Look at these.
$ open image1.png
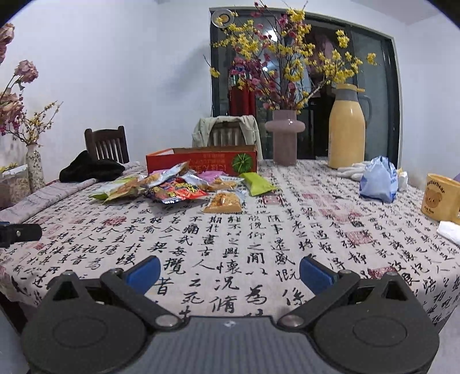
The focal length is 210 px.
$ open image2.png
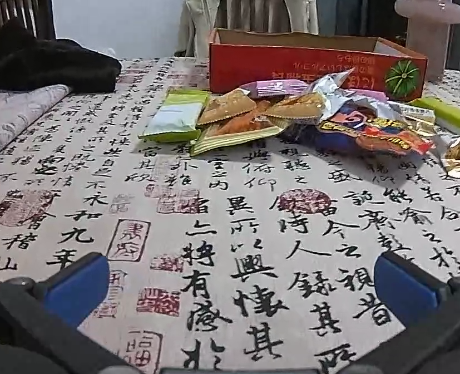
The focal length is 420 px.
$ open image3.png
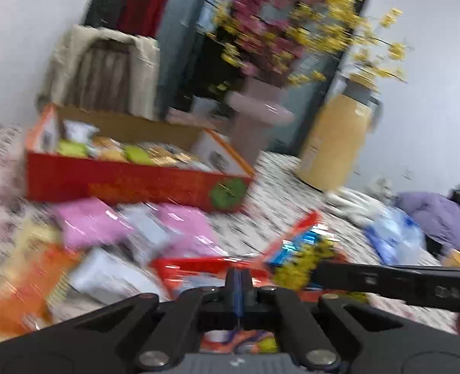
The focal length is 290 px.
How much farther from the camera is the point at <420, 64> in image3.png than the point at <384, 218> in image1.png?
181 centimeters.
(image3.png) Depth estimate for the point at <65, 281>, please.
21 centimeters.
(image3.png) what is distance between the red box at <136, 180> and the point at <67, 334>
30 centimeters.
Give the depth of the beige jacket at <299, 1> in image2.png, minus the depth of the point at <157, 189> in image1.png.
103 centimeters.
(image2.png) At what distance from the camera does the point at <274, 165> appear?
36 centimeters.
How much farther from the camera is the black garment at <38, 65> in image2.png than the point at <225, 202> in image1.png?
20 centimeters.
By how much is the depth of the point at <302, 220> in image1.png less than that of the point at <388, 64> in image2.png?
25 centimeters.
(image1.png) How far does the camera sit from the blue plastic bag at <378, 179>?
36 centimeters.
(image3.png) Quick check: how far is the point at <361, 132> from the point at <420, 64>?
231 centimeters.
